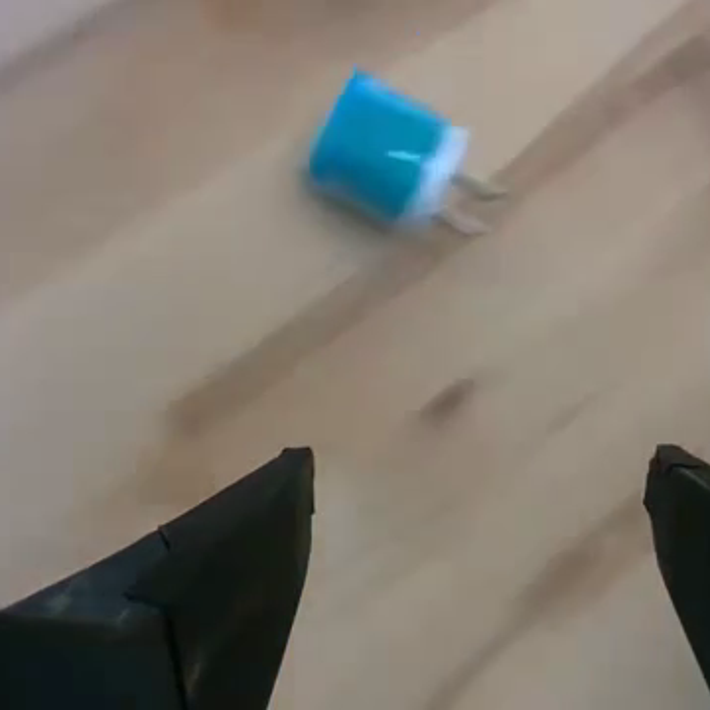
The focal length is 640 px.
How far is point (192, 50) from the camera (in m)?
0.171
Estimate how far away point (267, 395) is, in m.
0.175
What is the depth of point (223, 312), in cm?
17.2
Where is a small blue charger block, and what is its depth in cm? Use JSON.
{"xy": [387, 154], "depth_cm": 15.7}
